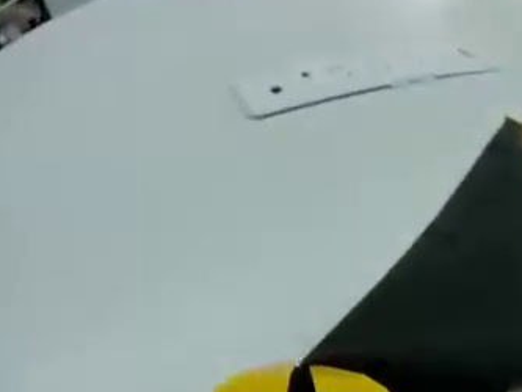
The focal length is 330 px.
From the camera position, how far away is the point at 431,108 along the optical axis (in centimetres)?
24.7

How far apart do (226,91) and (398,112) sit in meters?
0.146

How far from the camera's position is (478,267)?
159 mm

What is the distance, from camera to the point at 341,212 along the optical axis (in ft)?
0.648

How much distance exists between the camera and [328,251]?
183mm

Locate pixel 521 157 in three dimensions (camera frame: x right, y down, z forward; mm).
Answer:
(202, -36, 202)

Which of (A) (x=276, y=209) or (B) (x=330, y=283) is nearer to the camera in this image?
(B) (x=330, y=283)

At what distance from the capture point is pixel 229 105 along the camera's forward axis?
268 millimetres

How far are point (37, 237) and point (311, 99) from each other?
9.60 inches

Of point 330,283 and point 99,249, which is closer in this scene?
point 330,283

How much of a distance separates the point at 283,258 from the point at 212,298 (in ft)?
0.149

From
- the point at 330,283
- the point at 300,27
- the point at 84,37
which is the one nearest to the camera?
the point at 330,283

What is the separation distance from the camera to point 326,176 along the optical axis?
214 mm

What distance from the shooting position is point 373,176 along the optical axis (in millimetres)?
211

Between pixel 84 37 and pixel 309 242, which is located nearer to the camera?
pixel 309 242

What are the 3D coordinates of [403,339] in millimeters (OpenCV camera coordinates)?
(69, 70, 141)

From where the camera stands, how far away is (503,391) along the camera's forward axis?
0.379 feet

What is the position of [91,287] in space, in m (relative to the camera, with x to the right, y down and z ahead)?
(-0.108, 0.055, 0.186)

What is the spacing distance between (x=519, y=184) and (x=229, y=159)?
0.698 ft

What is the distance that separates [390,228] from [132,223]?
0.165 meters

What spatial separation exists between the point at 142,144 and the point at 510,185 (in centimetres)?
28.0

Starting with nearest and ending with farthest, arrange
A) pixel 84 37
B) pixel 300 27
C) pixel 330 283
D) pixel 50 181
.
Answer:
pixel 330 283, pixel 50 181, pixel 300 27, pixel 84 37

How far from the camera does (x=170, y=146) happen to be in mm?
247
